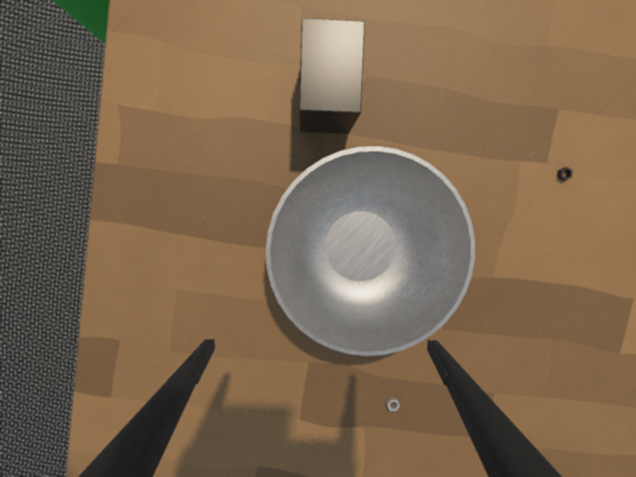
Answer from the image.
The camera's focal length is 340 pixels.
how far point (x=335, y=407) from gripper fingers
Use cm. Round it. I'd put it at 18 cm.
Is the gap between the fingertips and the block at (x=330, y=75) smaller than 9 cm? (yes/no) no
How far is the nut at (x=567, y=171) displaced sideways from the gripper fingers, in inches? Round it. Just about 8 in right.
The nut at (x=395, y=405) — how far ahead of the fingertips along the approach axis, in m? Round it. About 0.11 m, forward only.
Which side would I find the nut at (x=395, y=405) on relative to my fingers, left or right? Going by the photo, right.
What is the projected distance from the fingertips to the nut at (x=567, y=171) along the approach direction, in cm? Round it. Approximately 16 cm.
